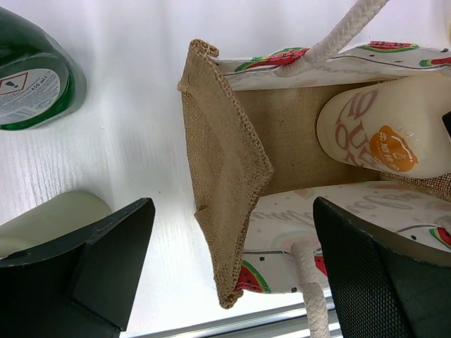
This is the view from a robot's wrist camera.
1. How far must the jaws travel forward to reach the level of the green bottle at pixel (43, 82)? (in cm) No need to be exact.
7 centimetres or so.
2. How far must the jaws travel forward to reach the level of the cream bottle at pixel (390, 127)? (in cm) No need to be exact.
7 centimetres or so.
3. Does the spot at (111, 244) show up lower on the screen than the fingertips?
Yes.
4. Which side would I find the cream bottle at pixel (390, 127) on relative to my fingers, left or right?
I'd say right.
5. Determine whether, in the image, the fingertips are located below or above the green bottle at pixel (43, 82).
The fingertips appear below the green bottle at pixel (43, 82) in the image.
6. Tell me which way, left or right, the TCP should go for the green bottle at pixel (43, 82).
Left.
